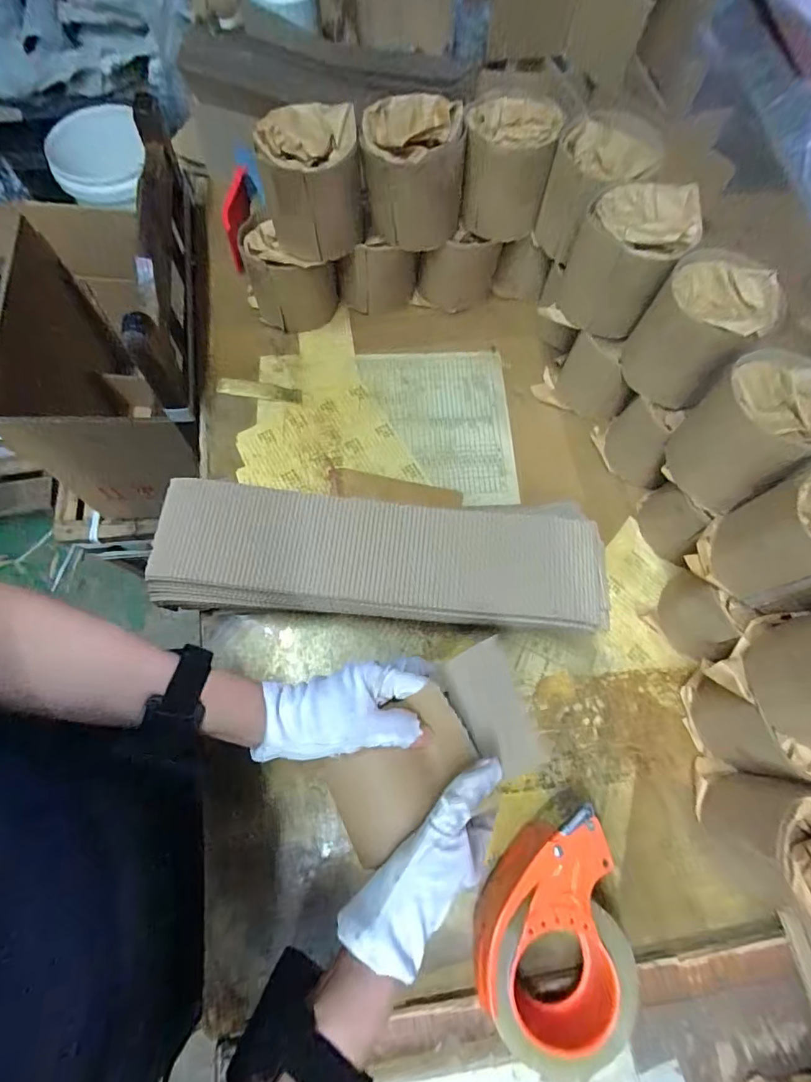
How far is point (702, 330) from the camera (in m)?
0.403
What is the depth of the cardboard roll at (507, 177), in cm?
51.3
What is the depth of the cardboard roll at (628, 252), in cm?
47.0
